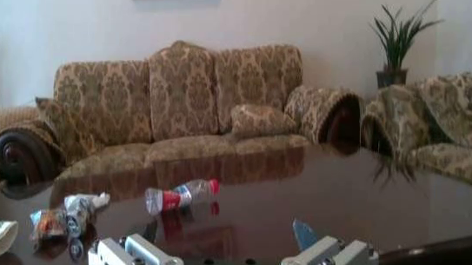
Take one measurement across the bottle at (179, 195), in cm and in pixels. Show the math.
Real span ≈ 22.0 cm
Edges: (146, 202), (218, 189)
Span in pixels = √((218 - 146)² + (202 - 189)²) = 73 px
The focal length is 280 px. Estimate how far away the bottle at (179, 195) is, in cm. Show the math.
Depth = focal length × real span / span in pixels = 280 × 22.0 / 73 = 84.4 cm
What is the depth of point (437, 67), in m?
2.796
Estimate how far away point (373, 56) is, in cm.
268.1
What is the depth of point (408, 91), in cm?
150.8
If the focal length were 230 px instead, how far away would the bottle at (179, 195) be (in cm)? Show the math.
Depth = focal length × real span / span in pixels = 230 × 22.0 / 73 = 69.3 cm
